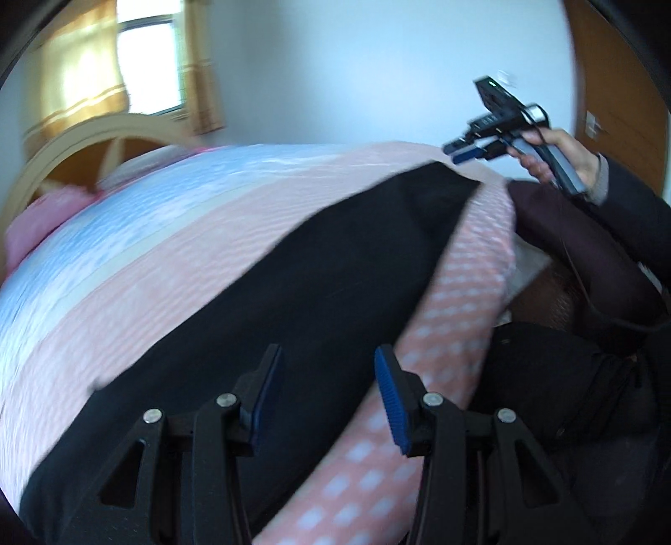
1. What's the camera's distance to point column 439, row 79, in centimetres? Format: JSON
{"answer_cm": 100.1}
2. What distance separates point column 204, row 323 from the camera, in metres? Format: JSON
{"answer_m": 0.211}
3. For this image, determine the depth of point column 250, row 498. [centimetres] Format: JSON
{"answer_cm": 10.5}
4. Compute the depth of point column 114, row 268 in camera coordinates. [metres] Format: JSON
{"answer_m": 0.317}
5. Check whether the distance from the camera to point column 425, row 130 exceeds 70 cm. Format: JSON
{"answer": true}
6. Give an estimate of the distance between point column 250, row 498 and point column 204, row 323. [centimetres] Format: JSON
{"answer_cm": 15.3}
